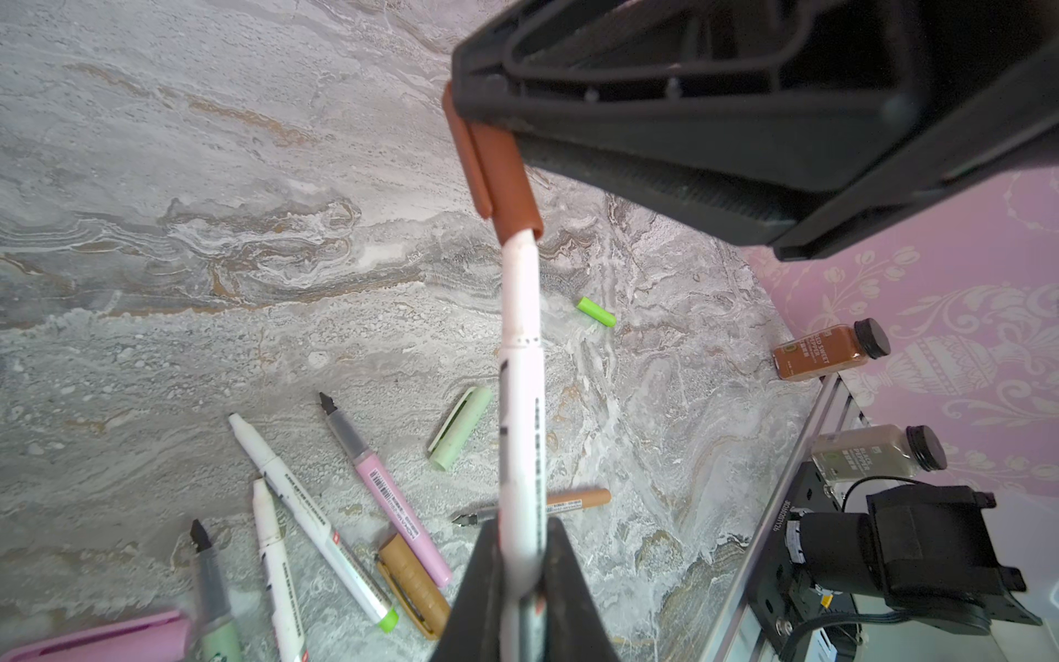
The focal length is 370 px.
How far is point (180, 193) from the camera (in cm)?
21.5
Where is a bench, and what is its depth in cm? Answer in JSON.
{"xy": [171, 229], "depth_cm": 20.7}
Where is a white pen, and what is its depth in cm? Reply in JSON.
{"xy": [520, 412], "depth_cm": 7.9}
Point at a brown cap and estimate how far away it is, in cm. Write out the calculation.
Position in the image: (503, 178)
Edges: (463, 170), (519, 151)
Apparent size = sqrt((519 - 463)^2 + (170 - 151)^2) = 59 px
Actual size: about 1.3 cm
Distance = focal length * actual size / apparent size = 370 * 1.3 / 59 = 8.2 cm
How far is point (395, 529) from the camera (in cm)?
21.2
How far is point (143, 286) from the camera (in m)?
0.19
